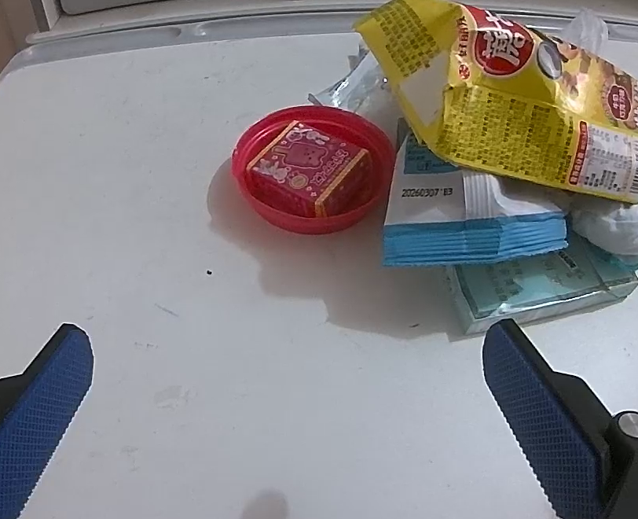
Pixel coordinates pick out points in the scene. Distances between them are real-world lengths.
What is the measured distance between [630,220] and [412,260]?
0.373 feet

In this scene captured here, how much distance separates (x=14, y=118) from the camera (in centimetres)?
30.5

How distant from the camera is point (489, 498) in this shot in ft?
0.566

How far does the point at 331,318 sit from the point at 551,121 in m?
0.131

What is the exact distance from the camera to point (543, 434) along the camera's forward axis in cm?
8.3

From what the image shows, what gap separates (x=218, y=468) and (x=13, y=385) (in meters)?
0.120

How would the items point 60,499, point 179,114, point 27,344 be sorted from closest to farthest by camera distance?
point 60,499
point 27,344
point 179,114

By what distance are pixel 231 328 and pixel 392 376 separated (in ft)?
0.247

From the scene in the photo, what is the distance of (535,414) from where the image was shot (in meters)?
0.087

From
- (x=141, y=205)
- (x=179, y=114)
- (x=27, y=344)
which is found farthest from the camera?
(x=179, y=114)

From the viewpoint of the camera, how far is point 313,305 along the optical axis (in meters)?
0.226

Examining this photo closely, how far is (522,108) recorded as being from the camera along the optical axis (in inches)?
7.08

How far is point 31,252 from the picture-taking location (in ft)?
0.772

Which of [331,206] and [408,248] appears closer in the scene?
[408,248]

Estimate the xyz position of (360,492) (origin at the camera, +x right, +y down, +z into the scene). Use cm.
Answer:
(1.7, 9.3, 17.6)

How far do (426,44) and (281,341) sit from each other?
0.140 metres

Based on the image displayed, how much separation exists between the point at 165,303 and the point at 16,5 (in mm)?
544

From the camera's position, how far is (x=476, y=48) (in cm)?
16.8

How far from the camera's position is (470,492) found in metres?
0.174

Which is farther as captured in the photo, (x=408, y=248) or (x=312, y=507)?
(x=408, y=248)

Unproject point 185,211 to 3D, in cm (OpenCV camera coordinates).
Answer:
(-7.4, -2.6, 25.8)

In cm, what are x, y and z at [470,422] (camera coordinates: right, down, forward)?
(6.5, 7.1, 19.2)

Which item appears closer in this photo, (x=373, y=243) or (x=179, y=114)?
(x=373, y=243)
